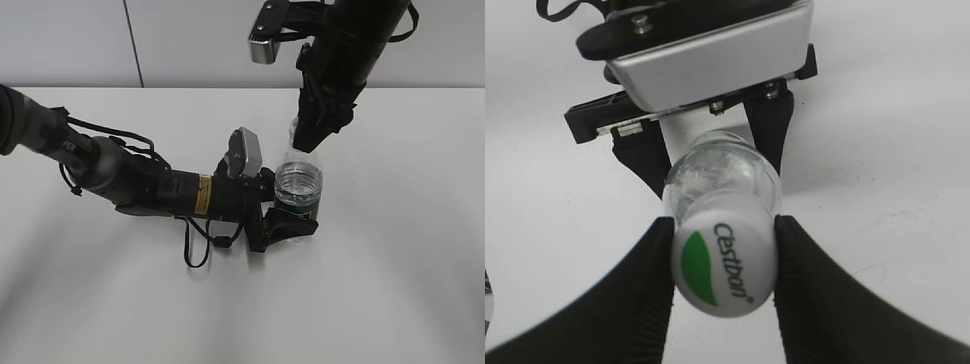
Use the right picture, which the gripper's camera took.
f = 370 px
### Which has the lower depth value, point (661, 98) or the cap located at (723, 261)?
the cap located at (723, 261)

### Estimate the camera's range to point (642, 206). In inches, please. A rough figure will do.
roughly 11 in

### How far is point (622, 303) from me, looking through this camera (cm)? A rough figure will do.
roughly 7 cm

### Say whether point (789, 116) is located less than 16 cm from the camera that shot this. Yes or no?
no

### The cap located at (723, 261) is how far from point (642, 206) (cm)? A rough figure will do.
roughly 20 cm

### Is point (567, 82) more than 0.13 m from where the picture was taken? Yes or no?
yes

